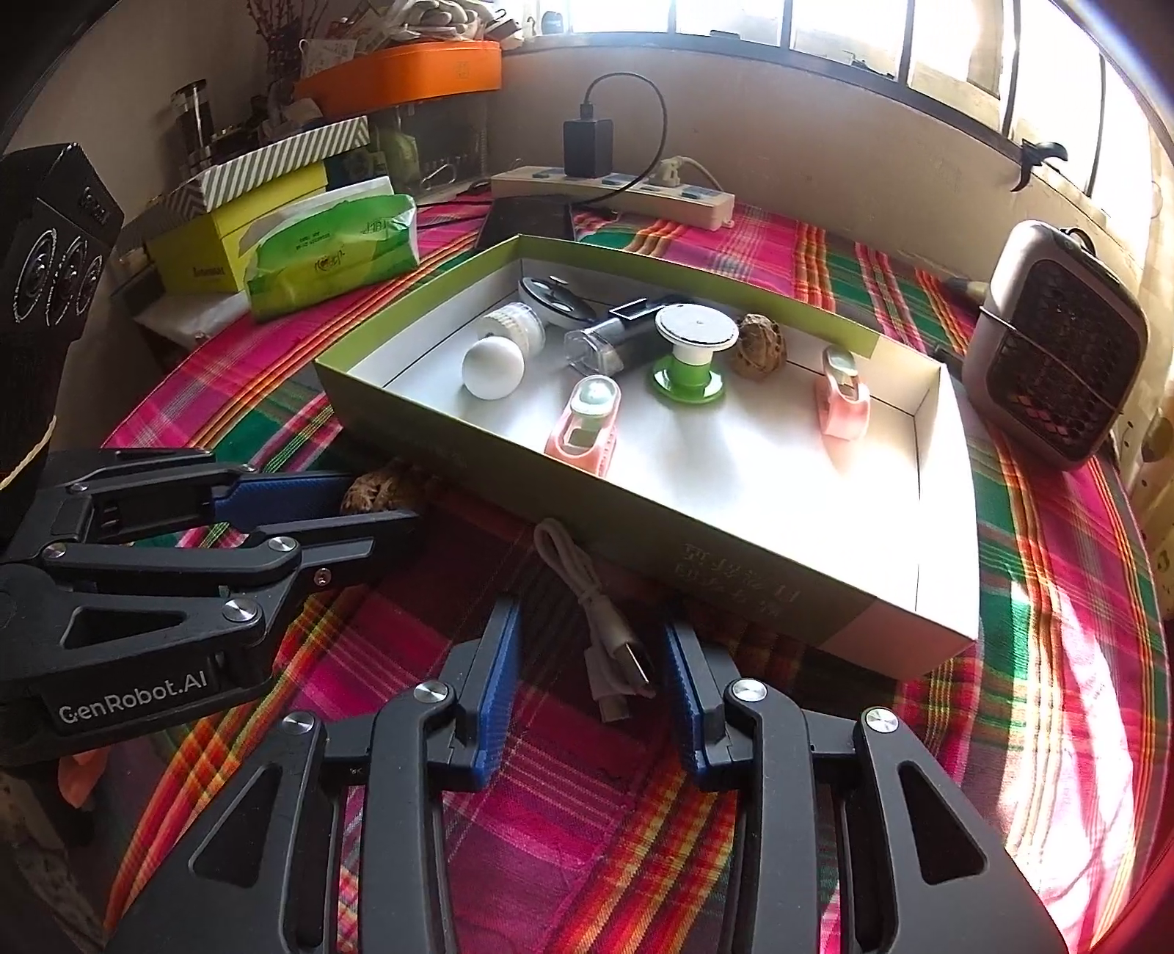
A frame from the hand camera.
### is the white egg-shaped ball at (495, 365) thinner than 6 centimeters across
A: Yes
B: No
A

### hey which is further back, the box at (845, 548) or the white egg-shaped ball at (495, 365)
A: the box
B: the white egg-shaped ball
B

